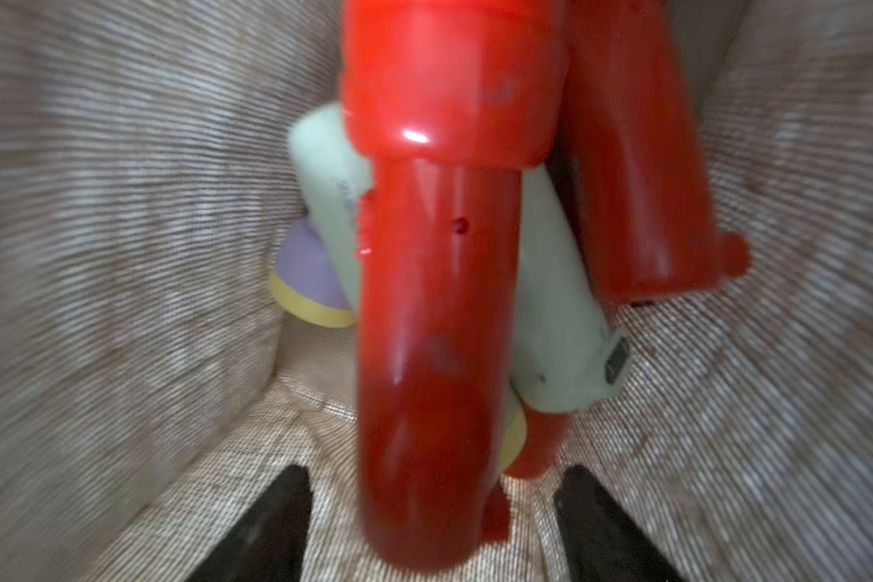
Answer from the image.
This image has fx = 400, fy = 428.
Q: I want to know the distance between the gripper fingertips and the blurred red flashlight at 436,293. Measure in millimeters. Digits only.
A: 46
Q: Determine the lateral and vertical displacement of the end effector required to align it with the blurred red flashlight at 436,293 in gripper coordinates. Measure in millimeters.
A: left by 1, up by 45
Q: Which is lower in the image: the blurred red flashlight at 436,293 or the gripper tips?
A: the gripper tips
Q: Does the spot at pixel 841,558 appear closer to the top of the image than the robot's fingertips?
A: no
